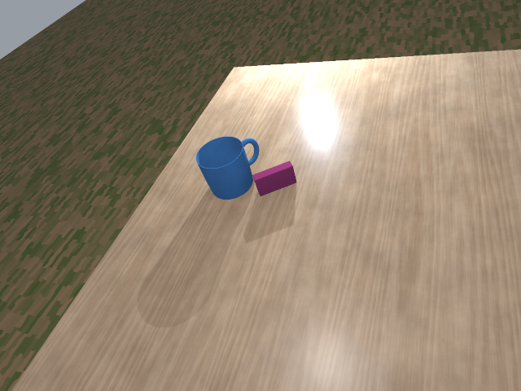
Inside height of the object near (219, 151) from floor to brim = 0.077 metres
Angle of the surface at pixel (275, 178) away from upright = 0°
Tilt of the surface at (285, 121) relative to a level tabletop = 0°
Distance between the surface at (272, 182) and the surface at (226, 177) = 0.081 metres
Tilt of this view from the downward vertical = 46°
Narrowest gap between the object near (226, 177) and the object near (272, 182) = 0.017 metres
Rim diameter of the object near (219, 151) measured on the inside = 0.085 metres
